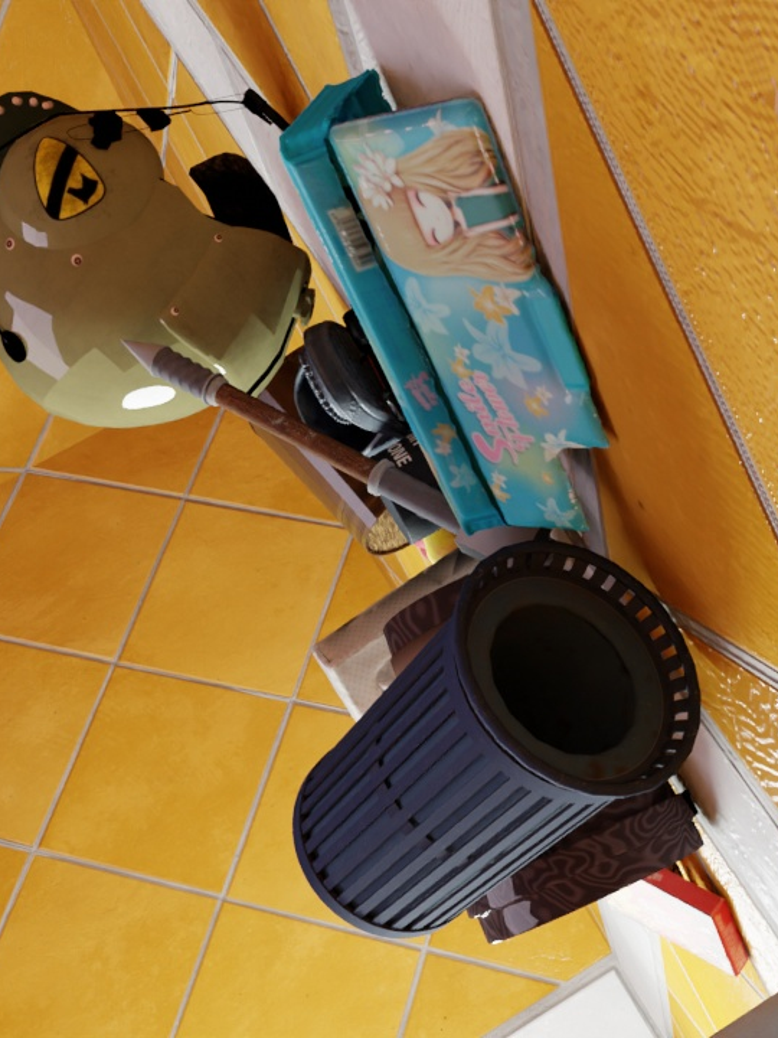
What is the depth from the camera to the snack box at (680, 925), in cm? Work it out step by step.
Edge pixels: (621, 889), (748, 961)
Physical span across the view ≈ 11.9 cm
Span in the image = √((748 − 621)² + (961 − 889)²) = 146 px
Focal length ≈ 1320 px
Distance = focal length × physical span / span in the image = 1320 × 11.9 / 146 = 107.6 cm
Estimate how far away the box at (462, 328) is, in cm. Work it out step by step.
Edge pixels: (360, 73), (577, 531)
Physical span across the view ≈ 24.7 cm
Span in the image = √((577 − 360)² + (531 − 73)²) = 507 px
Distance = focal length × physical span / span in the image = 1320 × 24.7 / 507 = 64.3 cm
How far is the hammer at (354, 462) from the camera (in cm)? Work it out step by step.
Edge pixels: (124, 344), (522, 542)
Physical span across the view ≈ 28.0 cm
Span in the image = √((522 − 124)² + (542 − 344)²) = 445 px
Distance = focal length × physical span / span in the image = 1320 × 28.0 / 445 = 83.1 cm
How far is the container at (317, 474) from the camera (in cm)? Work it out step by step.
Edge pixels: (274, 374), (398, 552)
Physical span across the view ≈ 19.4 cm
Span in the image = √((398 − 274)² + (552 − 374)²) = 217 px
Distance = focal length × physical span / span in the image = 1320 × 19.4 / 217 = 118.0 cm
